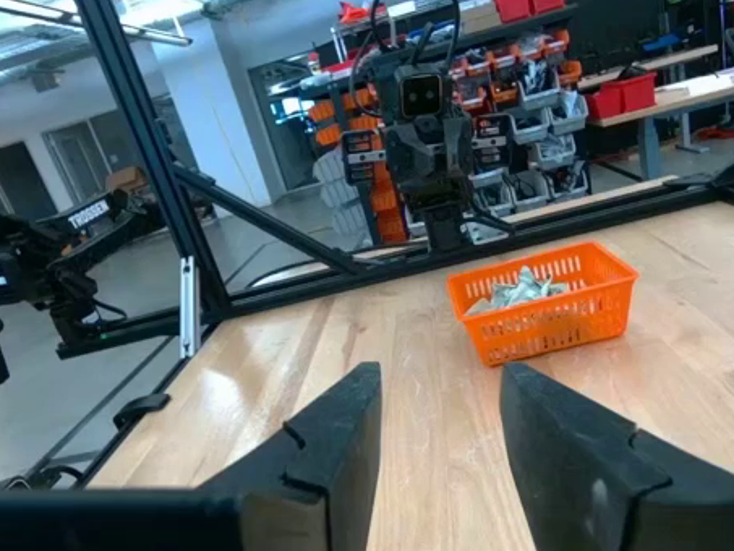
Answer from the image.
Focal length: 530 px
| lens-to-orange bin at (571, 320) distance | 43.7 cm |
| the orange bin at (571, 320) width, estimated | 14.2 cm |
